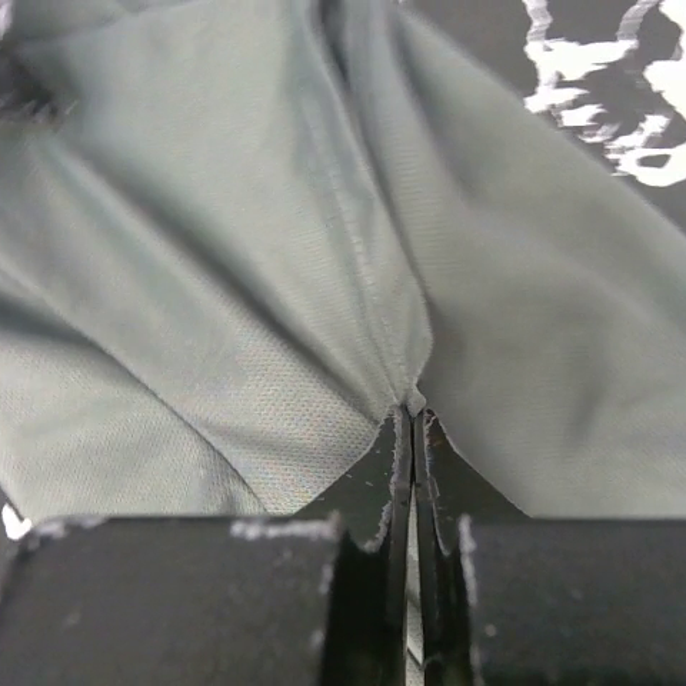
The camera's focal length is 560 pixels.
[request] Gripper pointing at the grey cloth at pixel 285,229 with under 2 cm of offset from its axis? True or false?
[reply] False.
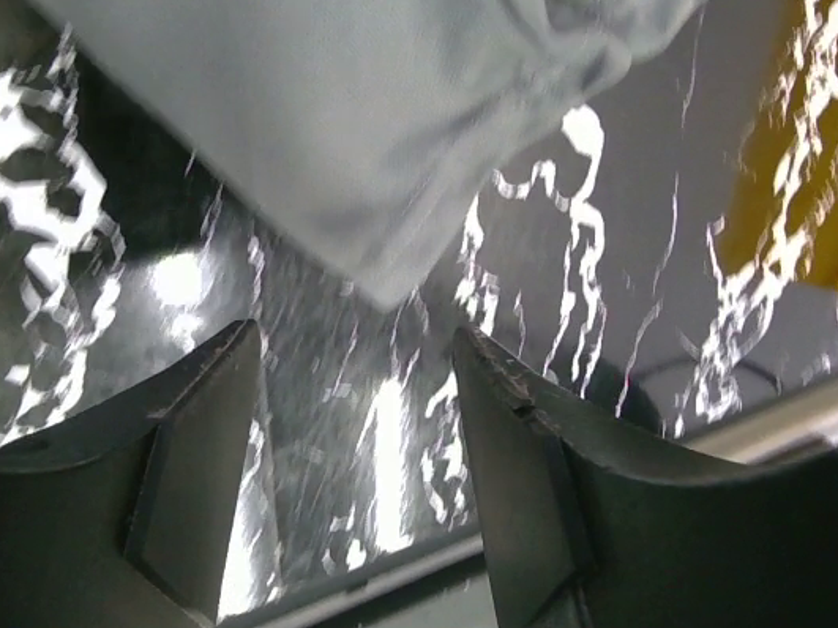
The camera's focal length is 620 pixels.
[request] Gripper pointing at the grey cloth at pixel 355,43 with under 2.6 cm of offset from its axis? True or false?
[reply] False.
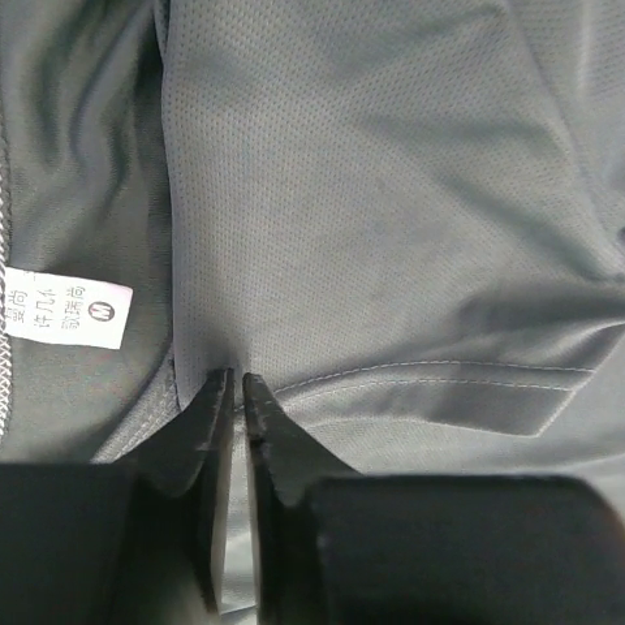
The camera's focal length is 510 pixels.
[request] Gripper pointing at the white label at pixel 50,309 with under 3.7 cm of offset from its axis? True or false?
[reply] False.
